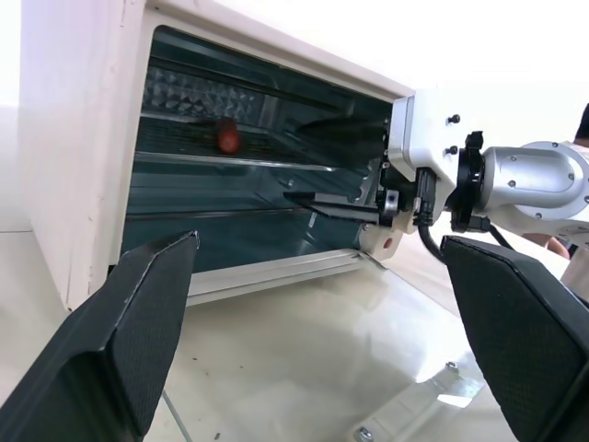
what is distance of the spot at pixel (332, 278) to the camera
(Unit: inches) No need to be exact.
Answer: Maybe 14 in.
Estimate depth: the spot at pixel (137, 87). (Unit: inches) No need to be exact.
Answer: 6 in or so.
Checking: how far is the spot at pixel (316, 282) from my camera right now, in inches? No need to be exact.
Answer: 14 in from the camera.
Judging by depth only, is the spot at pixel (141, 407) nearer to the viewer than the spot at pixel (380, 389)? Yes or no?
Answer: Yes
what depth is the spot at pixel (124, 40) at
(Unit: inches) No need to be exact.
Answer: It's 6 in away.
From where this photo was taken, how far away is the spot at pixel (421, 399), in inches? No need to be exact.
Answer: It's roughly 10 in from the lens.
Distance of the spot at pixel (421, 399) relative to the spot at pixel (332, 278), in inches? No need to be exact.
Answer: About 6 in, straight-line.
